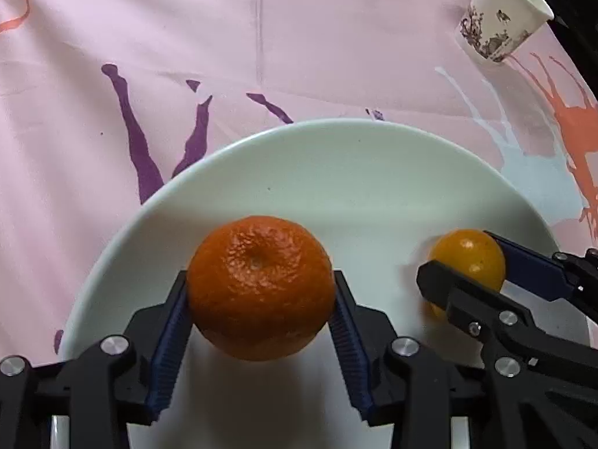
Q1. How wide must the gripper open to fit around the mandarin near 258,278 in centimeters? Reply in plain English.
A1. Something like 4.2 cm.

Q2. So how far away from us is the mandarin near 258,278 in this picture in centimeters? Reply in plain English.
A2. The camera is 9.2 cm from the mandarin near 258,278.

Q3. How much distance lies between the paper cup near 506,11 and the mandarin near 258,278, point to point in centimeters? Reply in plain English.
A3. Approximately 28.5 cm.

